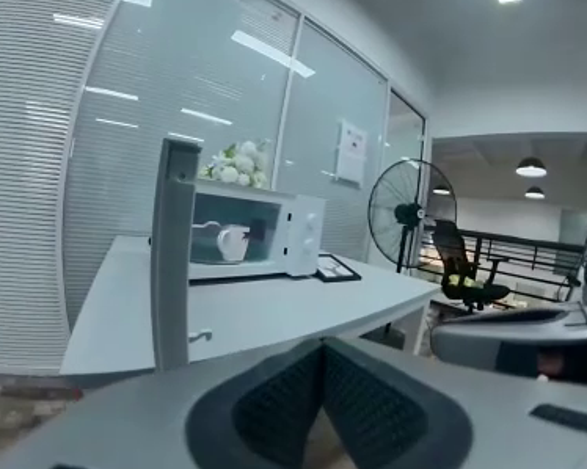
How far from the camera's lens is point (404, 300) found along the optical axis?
61.1cm

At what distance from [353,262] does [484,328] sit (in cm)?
95.1

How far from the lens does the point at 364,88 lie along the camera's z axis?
1.795 m

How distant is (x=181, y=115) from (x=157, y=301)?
1191mm

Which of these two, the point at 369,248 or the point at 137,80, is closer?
the point at 137,80

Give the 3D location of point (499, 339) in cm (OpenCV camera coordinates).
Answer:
(10.4, 5.6, 9.0)

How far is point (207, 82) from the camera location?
1109mm

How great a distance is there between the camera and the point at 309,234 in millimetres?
708

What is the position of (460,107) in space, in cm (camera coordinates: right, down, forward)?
(207.3, -160.6, 231.3)

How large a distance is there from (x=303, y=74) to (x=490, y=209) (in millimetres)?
3610

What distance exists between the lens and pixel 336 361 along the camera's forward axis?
8.9cm

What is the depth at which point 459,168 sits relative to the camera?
3.488 metres

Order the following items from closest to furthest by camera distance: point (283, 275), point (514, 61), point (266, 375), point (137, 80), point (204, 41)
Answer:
point (266, 375) → point (283, 275) → point (137, 80) → point (204, 41) → point (514, 61)

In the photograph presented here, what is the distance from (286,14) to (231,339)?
190.4 cm

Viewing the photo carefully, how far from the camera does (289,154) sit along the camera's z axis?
1.474m

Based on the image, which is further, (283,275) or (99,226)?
(99,226)

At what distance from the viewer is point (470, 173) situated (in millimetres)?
3343

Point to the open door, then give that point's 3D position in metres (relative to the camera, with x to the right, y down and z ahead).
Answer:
(178, 256), at (-0.097, 0.019, 0.191)
